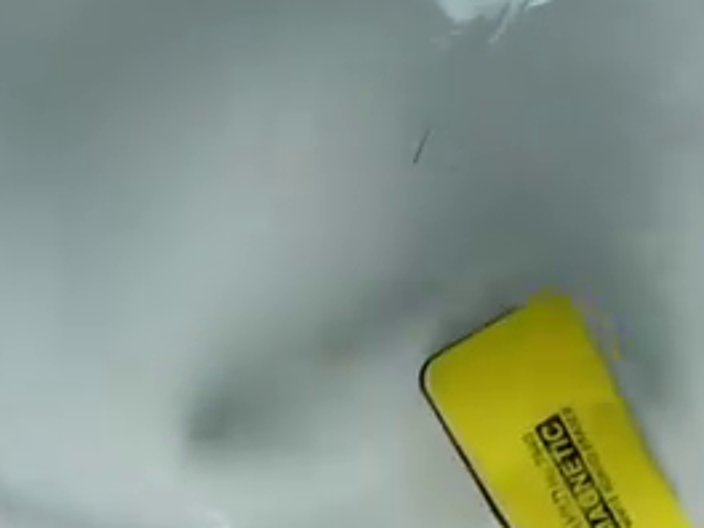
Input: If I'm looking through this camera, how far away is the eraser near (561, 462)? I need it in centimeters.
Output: I'd estimate 14.7 centimeters.
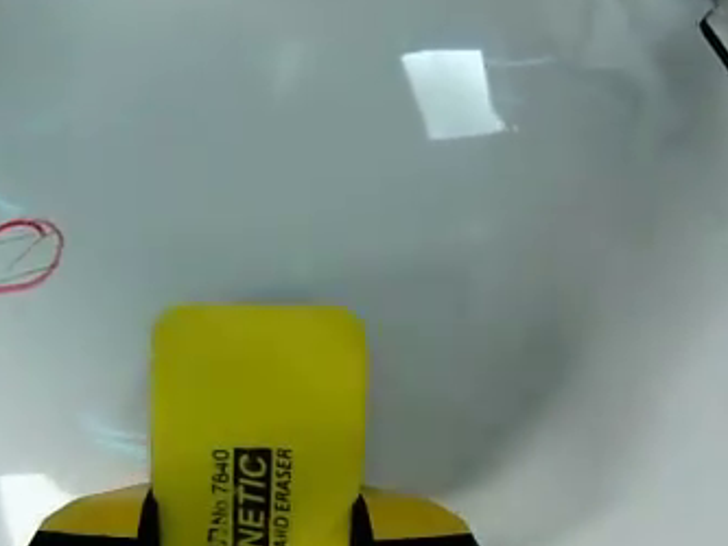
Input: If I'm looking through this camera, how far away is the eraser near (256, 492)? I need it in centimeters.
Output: I'd estimate 8.4 centimeters.
